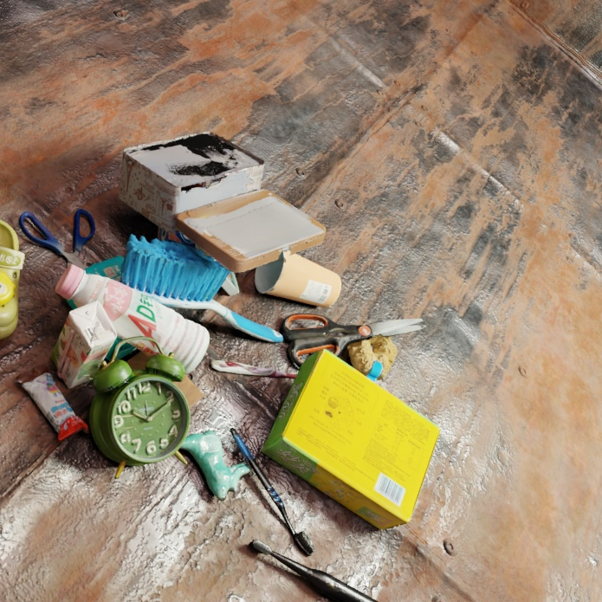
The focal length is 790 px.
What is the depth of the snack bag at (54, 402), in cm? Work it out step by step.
Edge pixels: (35, 377), (73, 434)
True size ≈ 8.1 cm
Apparent size = √((73 − 35)² + (434 − 377)²) = 69 px
Distance from the camera = focal length × true size / apparent size = 790 × 8.1 / 69 = 92.7 cm
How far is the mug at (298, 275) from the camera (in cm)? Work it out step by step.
Edge pixels: (255, 270), (341, 290)
True size ≈ 13.9 cm
Apparent size = √((341 − 255)² + (290 − 270)²) = 88 px
Distance from the camera = focal length × true size / apparent size = 790 × 13.9 / 88 = 124.8 cm
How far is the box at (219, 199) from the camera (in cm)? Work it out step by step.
Edge pixels: (128, 147), (303, 250)
True size ≈ 28.1 cm
Apparent size = √((303 − 128)² + (250 − 147)²) = 203 px
Distance from the camera = focal length × true size / apparent size = 790 × 28.1 / 203 = 109.4 cm
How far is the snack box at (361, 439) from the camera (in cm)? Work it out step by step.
Edge pixels: (287, 393), (423, 483)
True size ≈ 22.3 cm
Apparent size = √((423 − 287)² + (483 − 393)²) = 163 px
Distance from the camera = focal length × true size / apparent size = 790 × 22.3 / 163 = 108.1 cm
